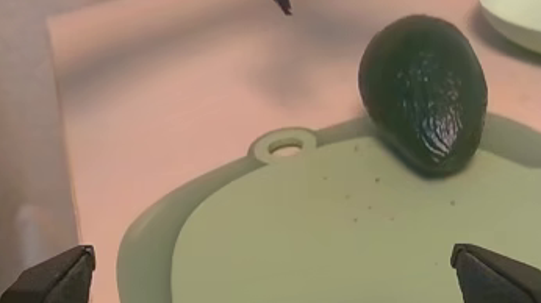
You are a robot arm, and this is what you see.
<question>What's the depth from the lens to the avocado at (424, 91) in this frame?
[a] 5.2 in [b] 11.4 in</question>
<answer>b</answer>
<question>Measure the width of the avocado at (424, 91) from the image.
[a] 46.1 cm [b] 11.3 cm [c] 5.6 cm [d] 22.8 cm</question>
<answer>c</answer>
